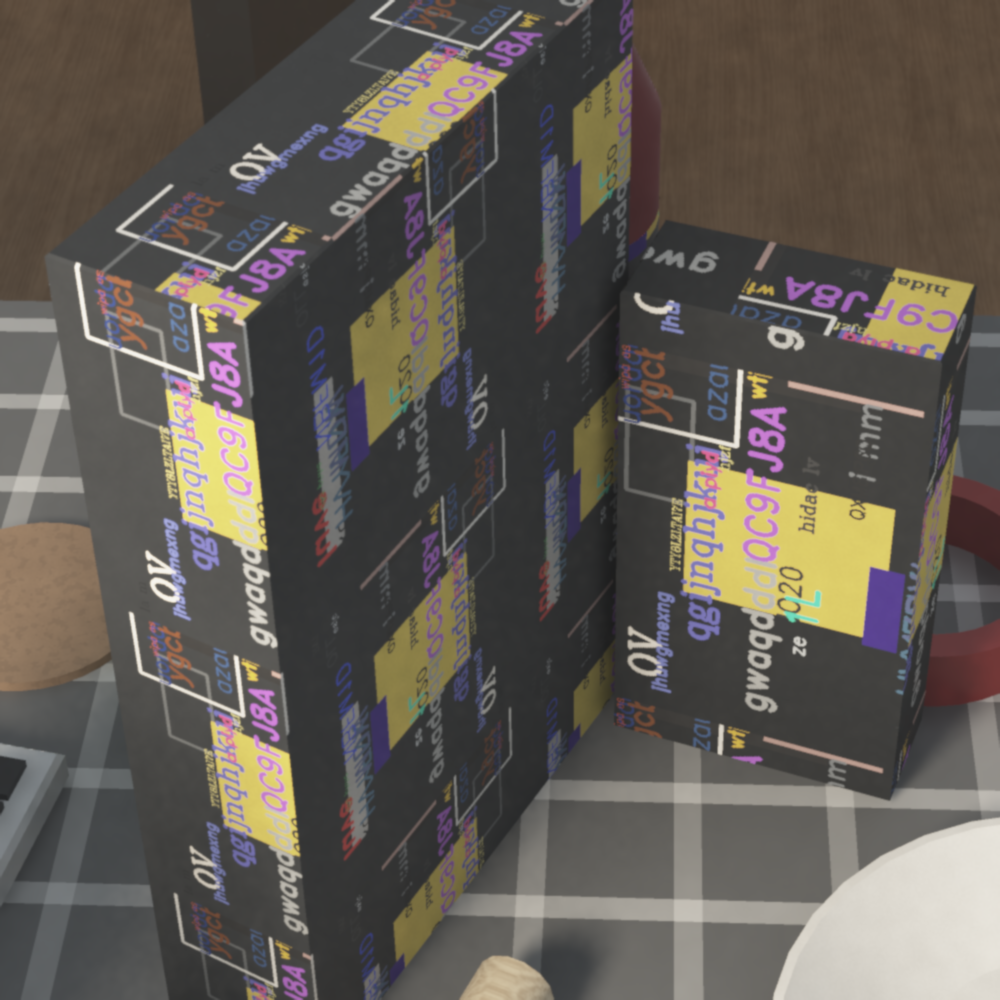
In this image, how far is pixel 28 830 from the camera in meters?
0.826

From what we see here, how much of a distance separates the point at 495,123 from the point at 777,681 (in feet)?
0.812

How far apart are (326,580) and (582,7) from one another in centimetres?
17.0

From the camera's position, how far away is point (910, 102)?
261.1 cm

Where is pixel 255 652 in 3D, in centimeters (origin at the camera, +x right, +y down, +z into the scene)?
(-6.3, 3.9, 65.1)

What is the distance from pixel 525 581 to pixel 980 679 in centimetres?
18.6

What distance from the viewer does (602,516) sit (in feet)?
2.678

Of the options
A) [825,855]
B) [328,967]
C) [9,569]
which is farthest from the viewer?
[9,569]

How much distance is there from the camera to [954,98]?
2.615 meters

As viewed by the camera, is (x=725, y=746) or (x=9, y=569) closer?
(x=725, y=746)

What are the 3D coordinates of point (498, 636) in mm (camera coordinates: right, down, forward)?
(0, 42, 772)

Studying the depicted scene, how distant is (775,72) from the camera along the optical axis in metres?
2.660

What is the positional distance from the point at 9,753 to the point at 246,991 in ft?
0.463

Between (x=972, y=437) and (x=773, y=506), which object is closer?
(x=773, y=506)

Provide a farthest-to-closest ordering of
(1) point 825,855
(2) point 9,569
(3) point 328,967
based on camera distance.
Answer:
(2) point 9,569
(1) point 825,855
(3) point 328,967

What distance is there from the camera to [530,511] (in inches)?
30.01

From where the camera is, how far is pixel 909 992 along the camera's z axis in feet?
2.534

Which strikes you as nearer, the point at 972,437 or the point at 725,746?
the point at 725,746

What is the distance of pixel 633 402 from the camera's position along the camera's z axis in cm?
77.5

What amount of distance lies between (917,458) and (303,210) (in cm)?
22.4

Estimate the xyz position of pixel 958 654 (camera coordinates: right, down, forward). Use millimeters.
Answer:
(156, 52, 859)

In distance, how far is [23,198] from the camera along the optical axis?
98.78 inches

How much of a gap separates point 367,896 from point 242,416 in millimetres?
204
